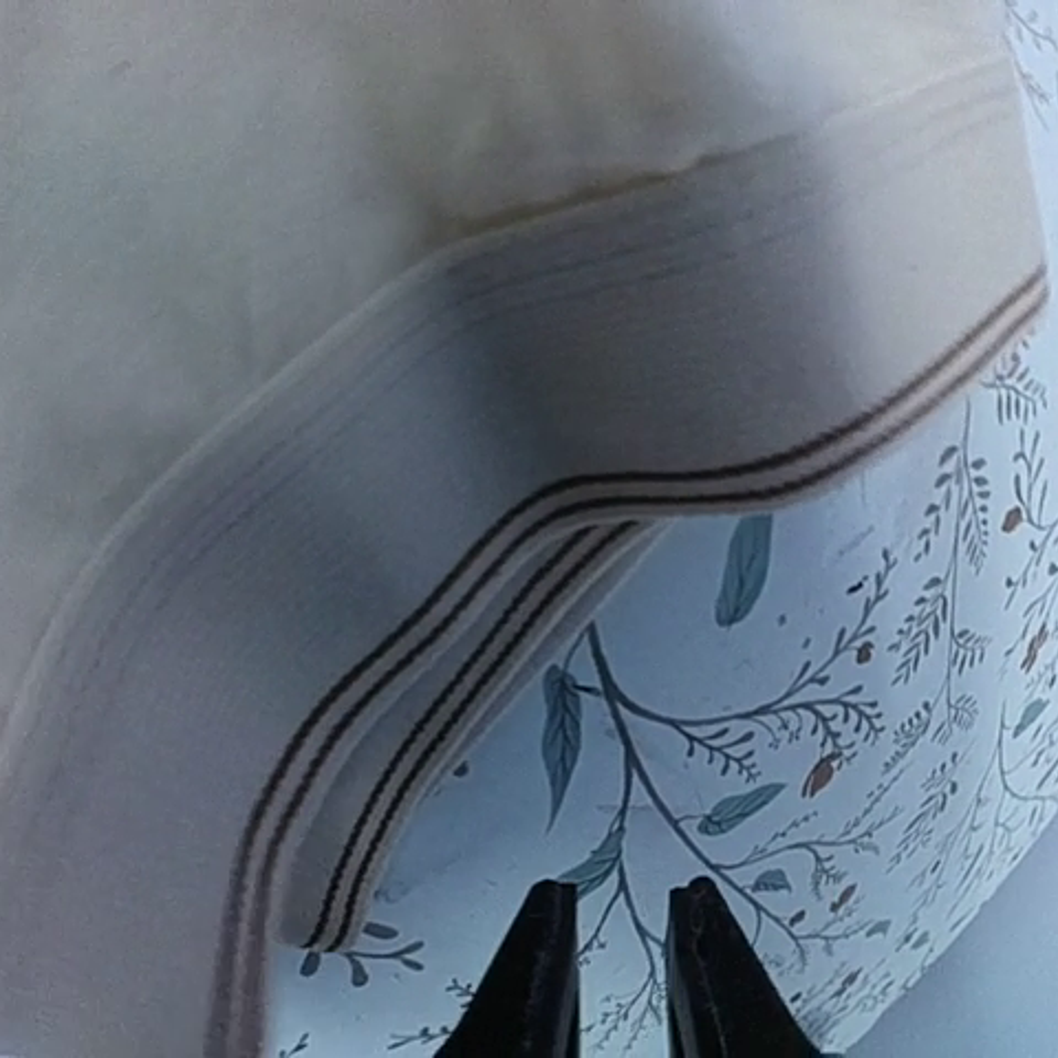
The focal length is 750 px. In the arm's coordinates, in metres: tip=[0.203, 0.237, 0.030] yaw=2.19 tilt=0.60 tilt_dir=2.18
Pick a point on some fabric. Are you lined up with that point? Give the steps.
Fabric: pixel (252, 530)
Spot straight below the gripper: (540, 814)
Error right in the picture: about -0.030 m
Error up in the picture: about 0.059 m
Picture right, in the arm's axes = (cos(yaw), sin(yaw)) = (cos(2.19), sin(2.19)) = (-0.580, 0.814)
Picture up, in the arm's axes = (-sin(yaw), cos(yaw)) = (-0.814, -0.580)
Move = error right * picture right + error up * picture up = -0.030 * (-0.580, 0.814) + 0.059 * (-0.814, -0.580) = (-0.031, -0.059) m
Goal = tip + move = (0.203, 0.237) + (-0.031, -0.059) = (0.172, 0.178) m
Length of the move = sqrt((-0.031)^2 + (-0.059)^2) = 0.067 m
Lined up (within 0.02 m)? 0.067 >= 0.02, so no
